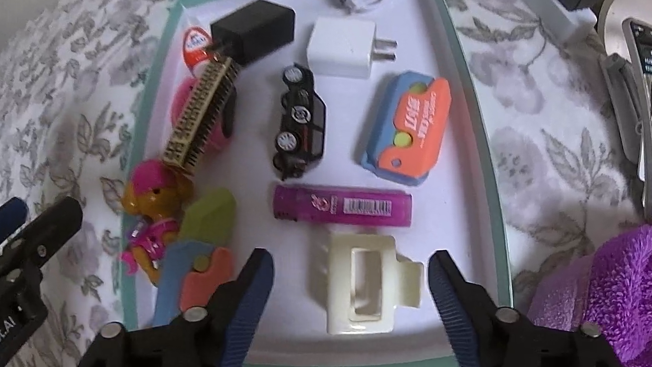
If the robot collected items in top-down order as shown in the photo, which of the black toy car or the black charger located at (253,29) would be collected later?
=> The black toy car
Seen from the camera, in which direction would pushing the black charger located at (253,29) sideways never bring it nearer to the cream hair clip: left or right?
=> Left
